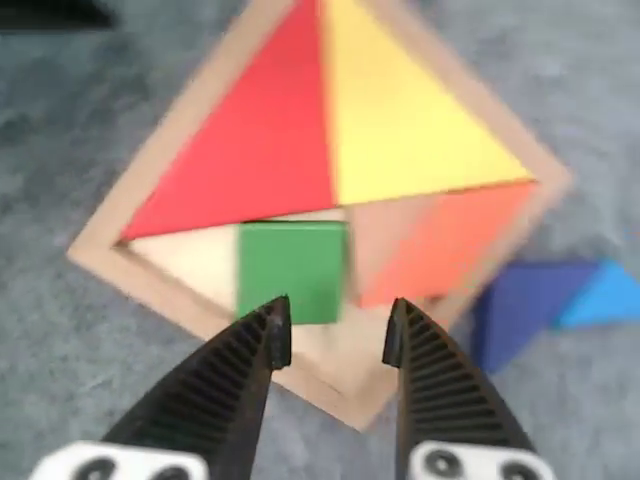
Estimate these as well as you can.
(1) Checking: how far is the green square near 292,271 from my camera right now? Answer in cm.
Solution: 15 cm.
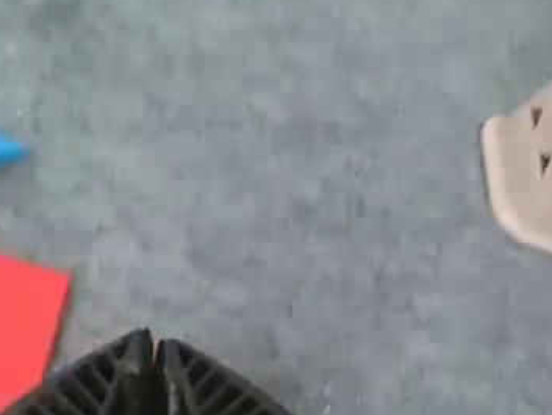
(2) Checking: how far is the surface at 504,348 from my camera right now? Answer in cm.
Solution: 29 cm.
